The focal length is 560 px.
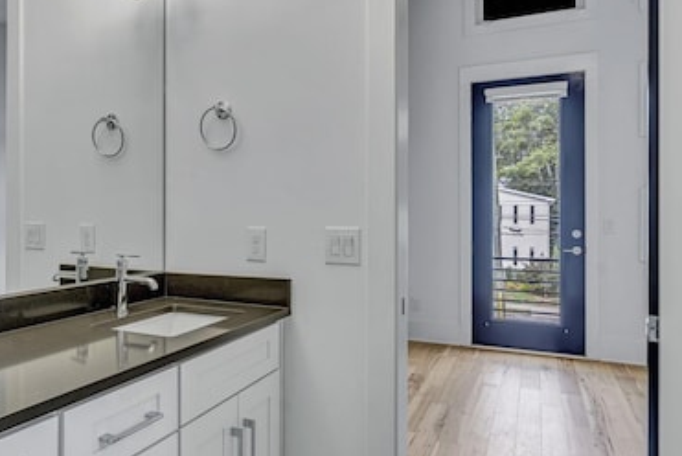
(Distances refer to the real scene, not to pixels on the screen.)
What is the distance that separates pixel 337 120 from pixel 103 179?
87cm

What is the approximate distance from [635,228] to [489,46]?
176 cm

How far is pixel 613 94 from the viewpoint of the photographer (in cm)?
451

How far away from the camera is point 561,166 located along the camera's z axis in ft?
15.3

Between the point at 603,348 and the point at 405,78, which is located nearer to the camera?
the point at 405,78

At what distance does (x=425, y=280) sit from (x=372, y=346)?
3.26 m

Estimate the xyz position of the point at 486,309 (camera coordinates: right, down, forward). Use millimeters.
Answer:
(1158, 669, 4935)

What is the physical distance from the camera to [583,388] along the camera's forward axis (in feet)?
13.2

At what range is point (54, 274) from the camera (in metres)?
1.75

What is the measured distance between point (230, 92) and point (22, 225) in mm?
861

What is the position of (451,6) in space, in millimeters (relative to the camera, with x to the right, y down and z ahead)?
(892, -1865, 4857)

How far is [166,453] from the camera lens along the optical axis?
1319 millimetres

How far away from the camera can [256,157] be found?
78.4 inches

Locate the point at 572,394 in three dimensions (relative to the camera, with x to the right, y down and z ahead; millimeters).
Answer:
(1427, 1047, 3890)

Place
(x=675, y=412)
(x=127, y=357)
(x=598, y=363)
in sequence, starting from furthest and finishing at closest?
1. (x=598, y=363)
2. (x=675, y=412)
3. (x=127, y=357)

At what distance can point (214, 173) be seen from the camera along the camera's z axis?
2058mm

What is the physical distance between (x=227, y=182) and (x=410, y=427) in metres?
1.88

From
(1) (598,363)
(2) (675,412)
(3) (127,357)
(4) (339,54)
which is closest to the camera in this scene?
(3) (127,357)

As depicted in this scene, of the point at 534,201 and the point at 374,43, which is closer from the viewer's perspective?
the point at 374,43

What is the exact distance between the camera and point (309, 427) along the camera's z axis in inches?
77.2

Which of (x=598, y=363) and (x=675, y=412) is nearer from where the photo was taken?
(x=675, y=412)

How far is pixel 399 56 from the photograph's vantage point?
1827mm

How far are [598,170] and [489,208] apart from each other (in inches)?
32.0
